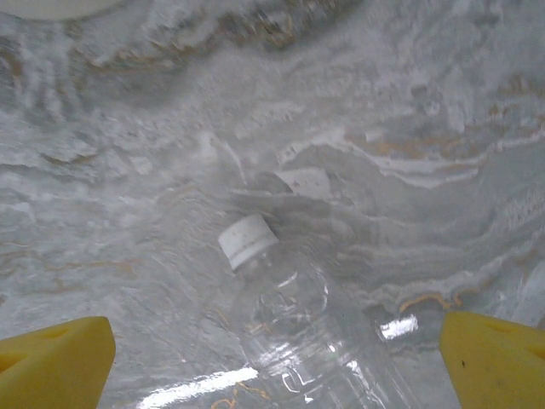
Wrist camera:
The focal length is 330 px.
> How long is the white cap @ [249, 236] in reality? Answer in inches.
1.1 inches
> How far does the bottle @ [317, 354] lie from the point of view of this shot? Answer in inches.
8.4 inches
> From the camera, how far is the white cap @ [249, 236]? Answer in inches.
7.1 inches
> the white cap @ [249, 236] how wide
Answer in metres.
0.020 metres
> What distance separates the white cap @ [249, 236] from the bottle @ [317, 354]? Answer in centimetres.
9.5 centimetres
